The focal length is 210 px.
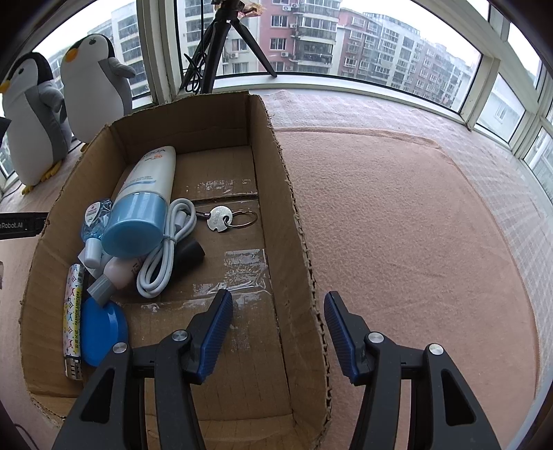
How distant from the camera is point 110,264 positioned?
10.5 centimetres

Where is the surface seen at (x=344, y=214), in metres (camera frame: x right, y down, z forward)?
(0.056, -0.022, 0.174)

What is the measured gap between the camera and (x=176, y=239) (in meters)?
0.13

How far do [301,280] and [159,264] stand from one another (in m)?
0.09

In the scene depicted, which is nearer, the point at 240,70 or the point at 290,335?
the point at 290,335

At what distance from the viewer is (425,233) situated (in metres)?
0.17

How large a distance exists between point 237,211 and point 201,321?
9.8cm

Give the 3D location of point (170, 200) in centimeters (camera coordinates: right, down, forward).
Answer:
(-9.3, -3.5, 16.9)

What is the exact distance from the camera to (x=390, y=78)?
35.0 cm

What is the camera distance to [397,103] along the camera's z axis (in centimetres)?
36.5

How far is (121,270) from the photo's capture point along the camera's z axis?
10.8 centimetres

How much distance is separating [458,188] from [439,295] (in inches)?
7.20

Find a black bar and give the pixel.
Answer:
(21, 226)

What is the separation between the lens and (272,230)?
5.20 inches

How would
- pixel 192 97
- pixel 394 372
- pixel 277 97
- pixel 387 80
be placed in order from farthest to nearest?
1. pixel 387 80
2. pixel 277 97
3. pixel 192 97
4. pixel 394 372

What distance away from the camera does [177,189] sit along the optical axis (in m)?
0.18

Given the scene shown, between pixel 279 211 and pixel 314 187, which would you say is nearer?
pixel 279 211

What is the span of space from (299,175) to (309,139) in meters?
0.07

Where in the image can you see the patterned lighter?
(73, 313)
